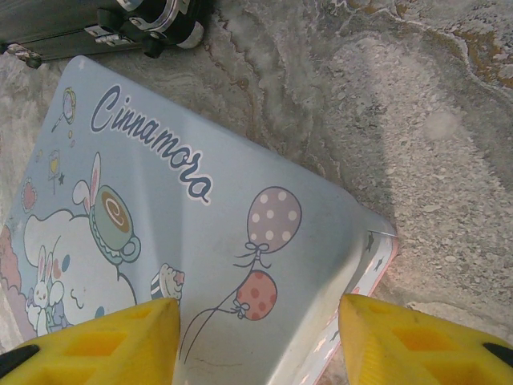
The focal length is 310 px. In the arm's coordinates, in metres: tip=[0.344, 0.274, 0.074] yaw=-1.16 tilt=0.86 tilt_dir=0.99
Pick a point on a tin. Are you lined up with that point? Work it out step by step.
Tin: at (200, 233)
Where the gripper would land if it went straight down: (261, 311)
Error right in the image ≈ -0.014 m
Error up in the image ≈ 0.023 m
Image right, in the arm's axes = (cos(yaw), sin(yaw)) = (cos(-1.16), sin(-1.16)) = (0.399, -0.917)
Image up, in the arm's axes = (-sin(yaw), cos(yaw)) = (0.917, 0.399)
Move = error right × image right + error up × image up = -0.014 × (0.399, -0.917) + 0.023 × (0.917, 0.399) = (0.016, 0.022) m
Goal = tip + move = (0.344, 0.274) + (0.016, 0.022) = (0.360, 0.296) m
Distance to move = √(0.016² + 0.022²) = 0.027 m
Lined up (within 0.02 m)? 0.027 ≥ 0.02, so no
